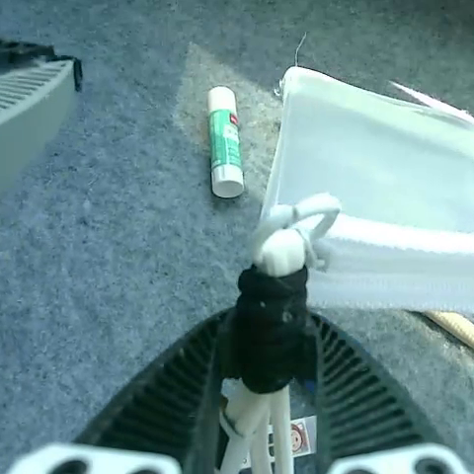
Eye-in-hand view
- Tell me the width of the green-and-white glue stick located at <224, 142> in the real world. [metres] Leave out the unit.
= 0.019
- Depth estimate for the bench located at <96, 295>, please. [metres] Leave out the unit.
= 0.259
